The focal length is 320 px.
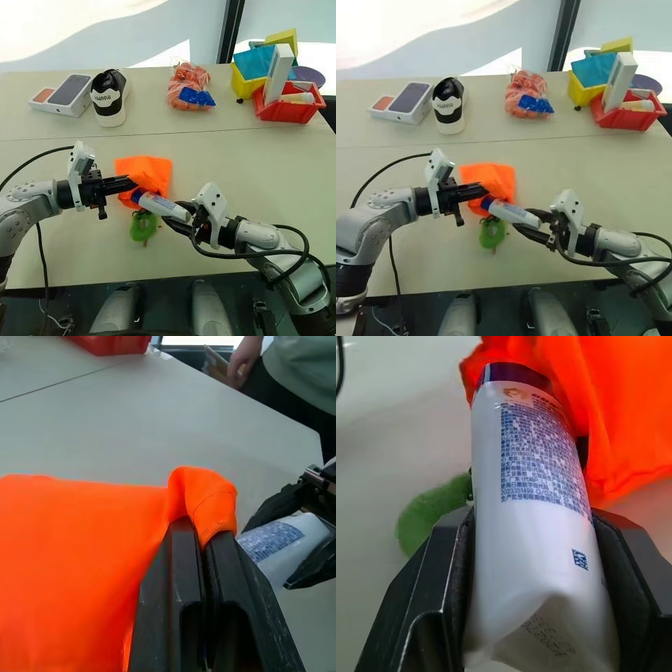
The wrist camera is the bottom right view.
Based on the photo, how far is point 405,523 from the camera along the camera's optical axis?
172mm

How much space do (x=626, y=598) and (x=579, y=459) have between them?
5.2 cm

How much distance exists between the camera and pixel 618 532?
2.79 inches

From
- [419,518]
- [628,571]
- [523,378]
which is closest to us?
[628,571]

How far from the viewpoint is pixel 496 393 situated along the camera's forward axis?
0.101 meters

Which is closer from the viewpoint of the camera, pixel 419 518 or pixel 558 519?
pixel 558 519

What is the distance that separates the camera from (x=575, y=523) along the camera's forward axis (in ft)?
0.232

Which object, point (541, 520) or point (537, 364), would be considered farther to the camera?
point (537, 364)

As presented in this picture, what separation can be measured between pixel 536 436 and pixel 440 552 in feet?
0.136

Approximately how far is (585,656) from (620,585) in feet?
0.053

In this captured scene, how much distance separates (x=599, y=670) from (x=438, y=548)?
0.042m

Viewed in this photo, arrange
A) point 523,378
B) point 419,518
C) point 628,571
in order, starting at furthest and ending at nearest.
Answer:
point 419,518, point 523,378, point 628,571

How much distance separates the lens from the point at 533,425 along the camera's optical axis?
9.0 centimetres

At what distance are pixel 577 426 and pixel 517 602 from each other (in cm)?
7.5

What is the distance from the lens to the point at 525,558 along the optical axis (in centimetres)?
6.2

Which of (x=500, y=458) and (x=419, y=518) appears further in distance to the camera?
(x=419, y=518)

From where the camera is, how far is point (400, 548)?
0.177 meters

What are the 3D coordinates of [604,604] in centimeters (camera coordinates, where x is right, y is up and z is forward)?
(2.1, -2.0, 6.5)

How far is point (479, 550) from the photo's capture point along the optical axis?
0.070 metres

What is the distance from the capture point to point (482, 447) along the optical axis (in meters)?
0.089

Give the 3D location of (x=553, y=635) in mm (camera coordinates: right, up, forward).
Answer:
(10, -27, 65)

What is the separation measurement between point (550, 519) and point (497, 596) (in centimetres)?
1.9

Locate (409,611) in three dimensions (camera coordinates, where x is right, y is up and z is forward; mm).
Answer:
(-17, -19, 56)
